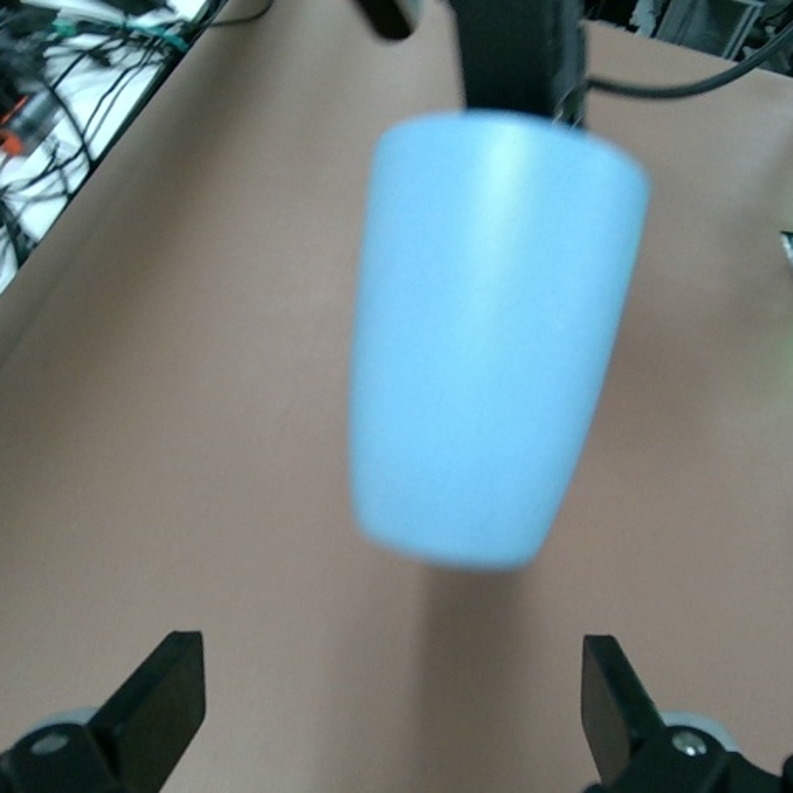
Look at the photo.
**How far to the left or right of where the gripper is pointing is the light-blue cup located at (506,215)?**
26 millimeters right

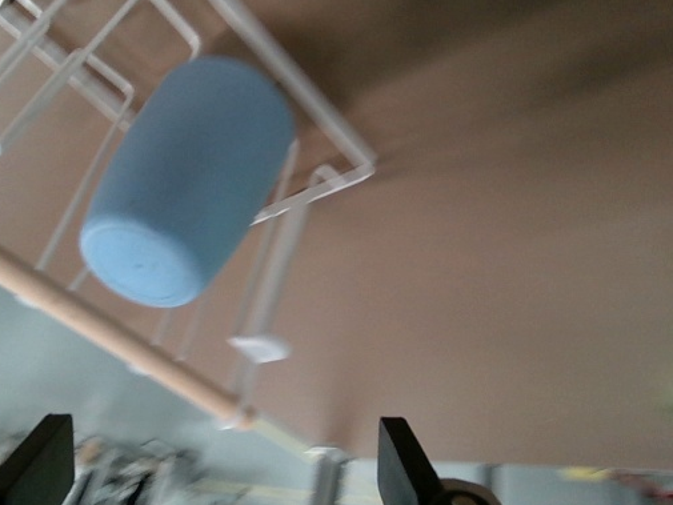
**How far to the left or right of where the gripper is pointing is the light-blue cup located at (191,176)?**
19 millimeters left

